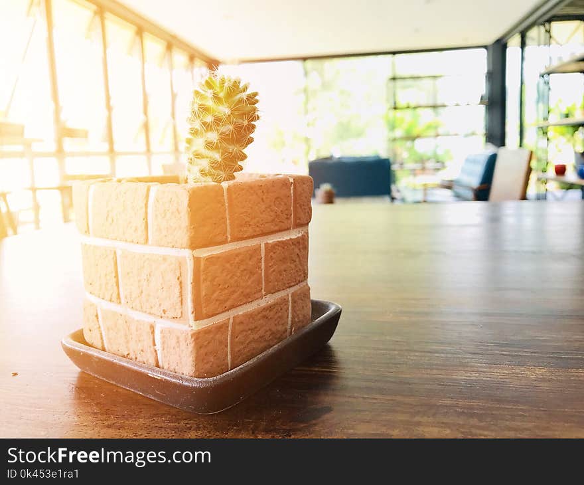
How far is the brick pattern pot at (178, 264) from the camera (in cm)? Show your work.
Edges: (83, 276), (307, 276)
Real span ~ 15.2 cm
Apparent span = 307 - 83 = 224 px
Focal length ~ 510 px
Depth = focal length * real span / apparent span = 510 * 15.2 / 224 = 34.6 cm
